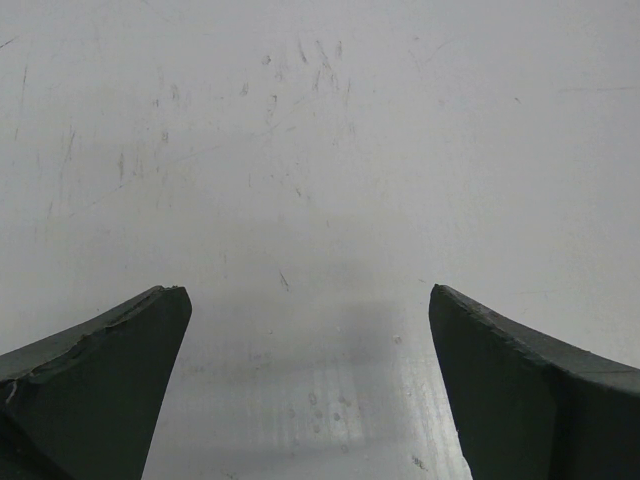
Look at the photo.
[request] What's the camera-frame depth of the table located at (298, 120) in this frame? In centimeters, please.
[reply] 24.7
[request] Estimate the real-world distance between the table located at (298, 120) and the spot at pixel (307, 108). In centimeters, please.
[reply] 1.0
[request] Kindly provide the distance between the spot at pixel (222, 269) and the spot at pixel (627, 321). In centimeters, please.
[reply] 20.2
